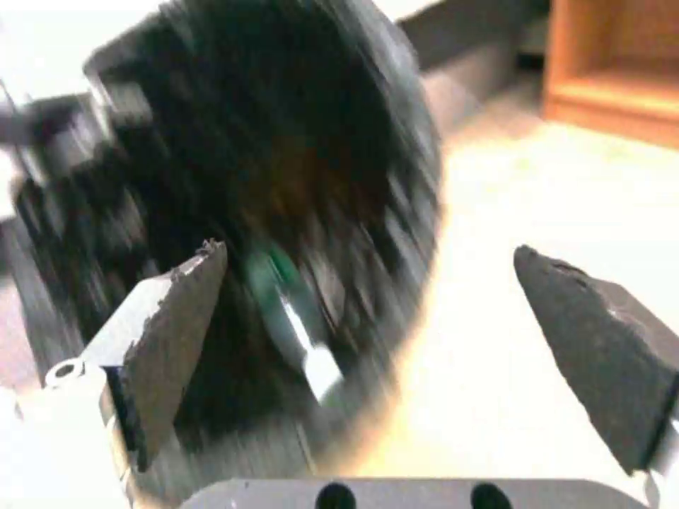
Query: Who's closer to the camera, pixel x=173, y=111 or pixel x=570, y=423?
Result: Pixel x=173, y=111.
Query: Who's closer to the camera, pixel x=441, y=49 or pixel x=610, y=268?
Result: Pixel x=610, y=268.
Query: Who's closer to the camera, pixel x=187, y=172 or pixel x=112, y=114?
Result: Pixel x=112, y=114.
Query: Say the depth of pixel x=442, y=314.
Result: About 595 millimetres.
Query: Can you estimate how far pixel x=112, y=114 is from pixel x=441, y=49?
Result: About 796 millimetres.
